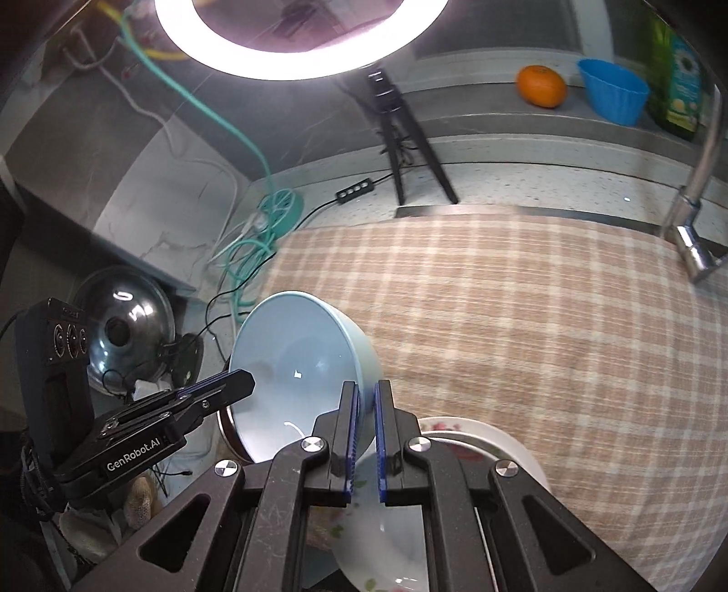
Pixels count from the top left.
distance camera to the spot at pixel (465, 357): 25.8 cm.
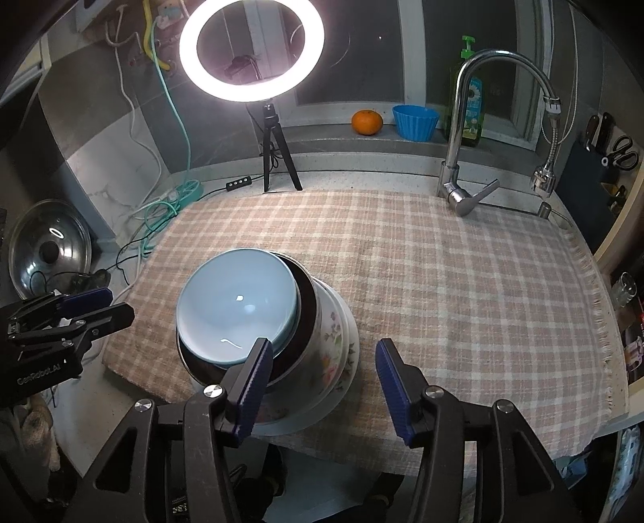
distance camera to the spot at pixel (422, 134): 46.4 cm.
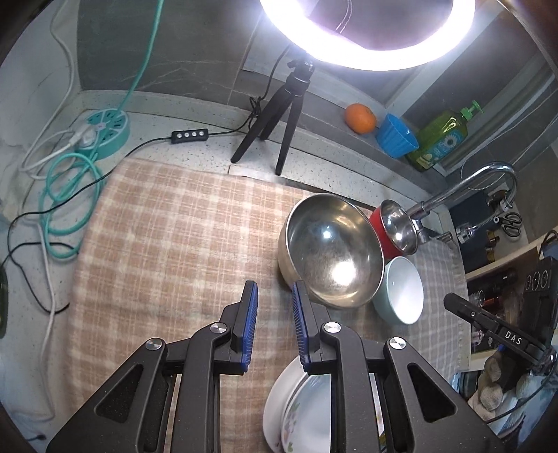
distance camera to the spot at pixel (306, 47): 18.1 cm.
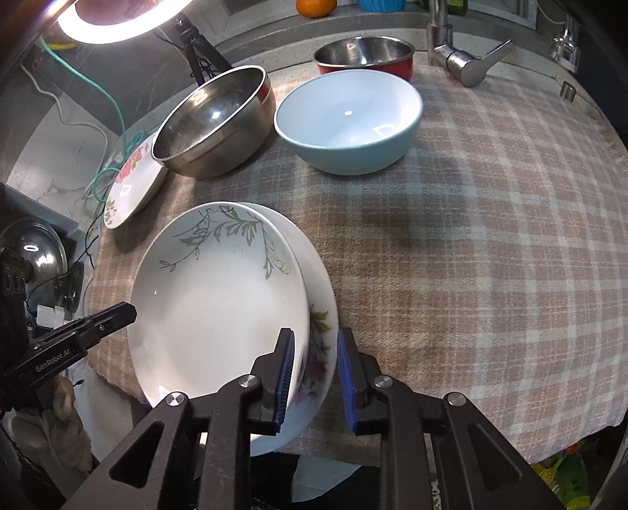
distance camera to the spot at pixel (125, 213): 28.1 cm.
